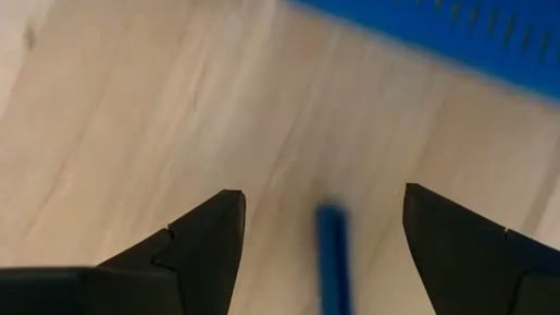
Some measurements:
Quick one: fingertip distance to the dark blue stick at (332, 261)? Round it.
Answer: 3 cm
